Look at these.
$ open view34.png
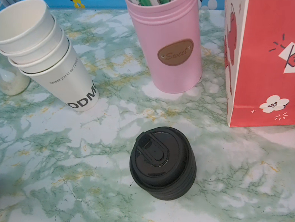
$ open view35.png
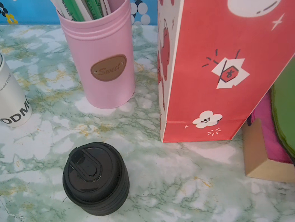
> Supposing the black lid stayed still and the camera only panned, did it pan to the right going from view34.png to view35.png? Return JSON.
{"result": "yes"}
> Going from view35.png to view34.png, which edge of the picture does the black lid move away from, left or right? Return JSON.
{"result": "left"}
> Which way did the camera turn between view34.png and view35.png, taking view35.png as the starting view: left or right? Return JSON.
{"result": "left"}
